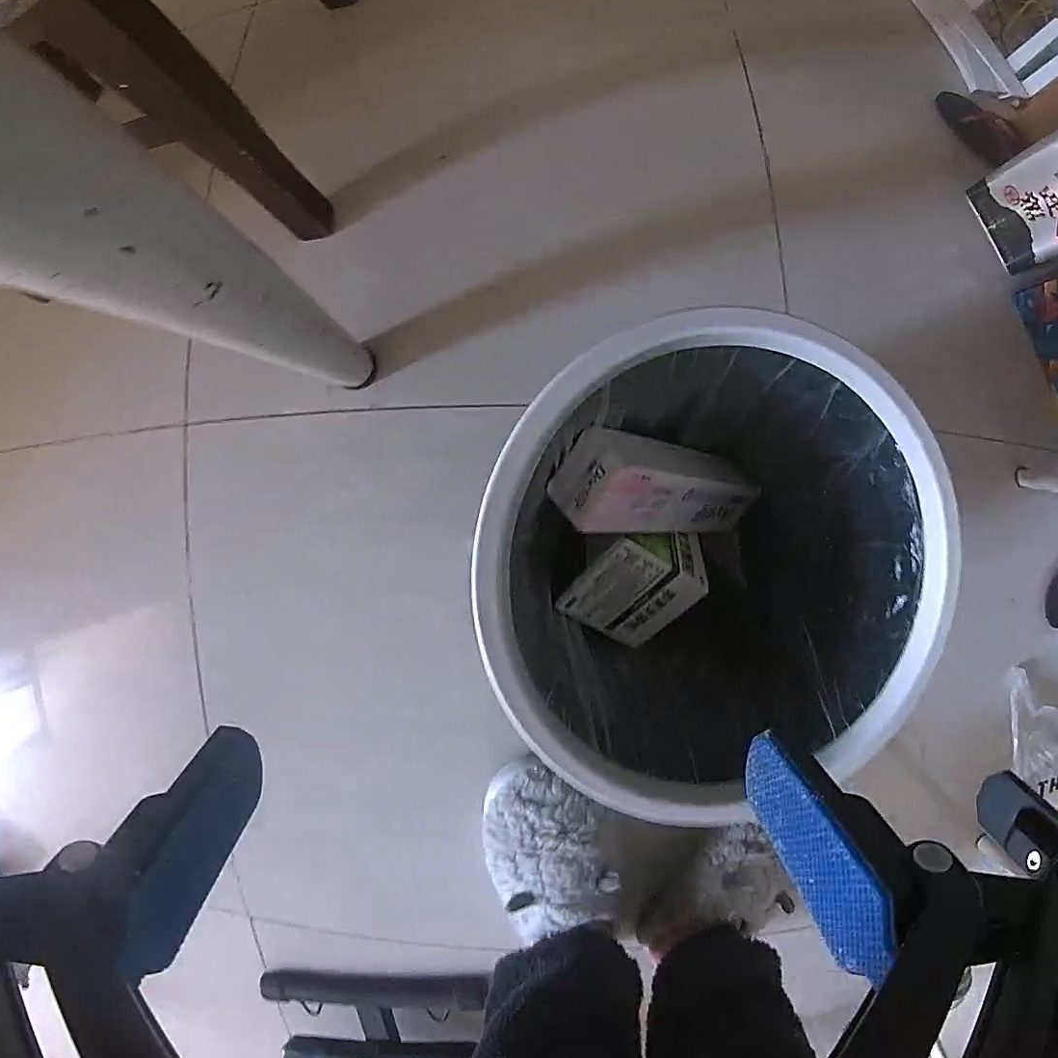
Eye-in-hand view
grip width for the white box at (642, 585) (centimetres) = 10
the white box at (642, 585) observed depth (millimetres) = 378
